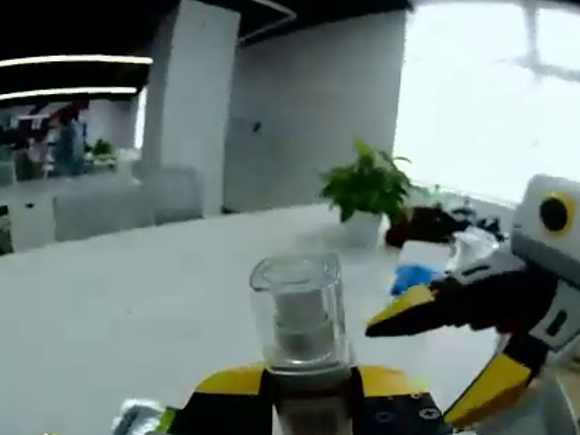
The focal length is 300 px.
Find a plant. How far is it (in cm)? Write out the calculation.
Location: (371, 184)
Edges: (323, 181), (407, 178)
Apparent size = sqrt((407 - 323)^2 + (181 - 178)^2) = 84 px
Physical size: about 31.5 cm
Distance = focal length * physical size / apparent size = 300 * 31.5 / 84 = 112.5 cm
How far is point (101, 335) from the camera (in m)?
0.46
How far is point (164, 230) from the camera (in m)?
1.07
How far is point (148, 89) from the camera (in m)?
2.43
